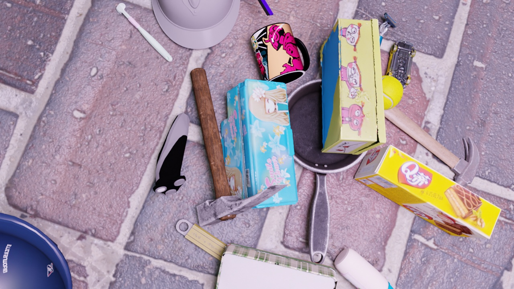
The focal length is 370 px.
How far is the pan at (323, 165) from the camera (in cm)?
70.9
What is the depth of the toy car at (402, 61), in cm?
76.1
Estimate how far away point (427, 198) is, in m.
0.658
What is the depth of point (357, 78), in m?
0.621
